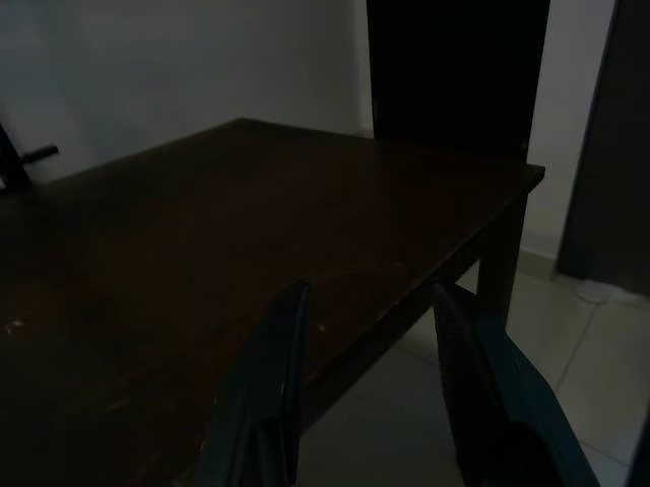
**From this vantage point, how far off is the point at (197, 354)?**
0.296 m

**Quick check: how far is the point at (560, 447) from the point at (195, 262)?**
0.380 m

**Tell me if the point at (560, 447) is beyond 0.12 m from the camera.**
nope

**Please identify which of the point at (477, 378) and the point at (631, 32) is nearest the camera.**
the point at (477, 378)

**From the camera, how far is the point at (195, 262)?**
0.404 m

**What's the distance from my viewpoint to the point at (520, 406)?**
0.067 m

